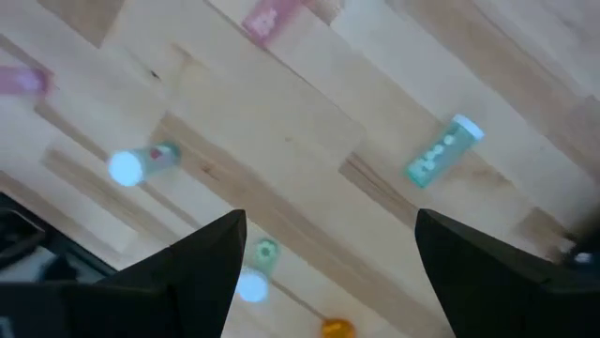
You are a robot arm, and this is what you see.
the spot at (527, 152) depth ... 25 cm
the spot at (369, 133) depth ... 26 cm
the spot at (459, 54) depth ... 23 cm
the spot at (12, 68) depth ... 27 cm
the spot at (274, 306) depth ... 32 cm
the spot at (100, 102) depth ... 27 cm
